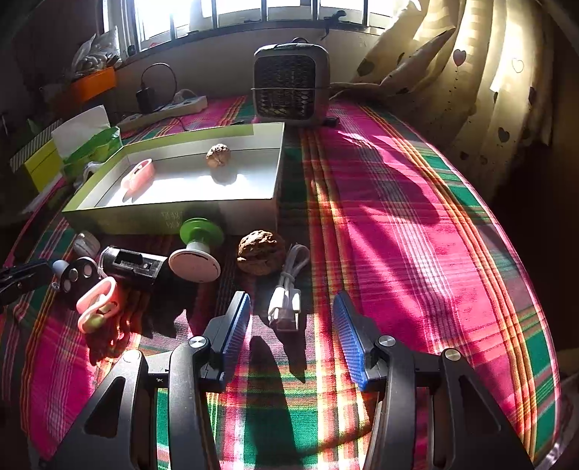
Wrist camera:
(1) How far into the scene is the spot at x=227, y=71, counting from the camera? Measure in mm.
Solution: 507
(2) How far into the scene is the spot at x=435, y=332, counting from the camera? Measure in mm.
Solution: 113
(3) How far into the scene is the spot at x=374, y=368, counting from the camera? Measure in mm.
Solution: 66
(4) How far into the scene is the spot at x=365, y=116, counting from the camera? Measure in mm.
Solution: 385
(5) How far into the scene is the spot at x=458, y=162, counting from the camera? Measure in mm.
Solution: 592
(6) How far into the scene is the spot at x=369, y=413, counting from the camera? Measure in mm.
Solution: 86
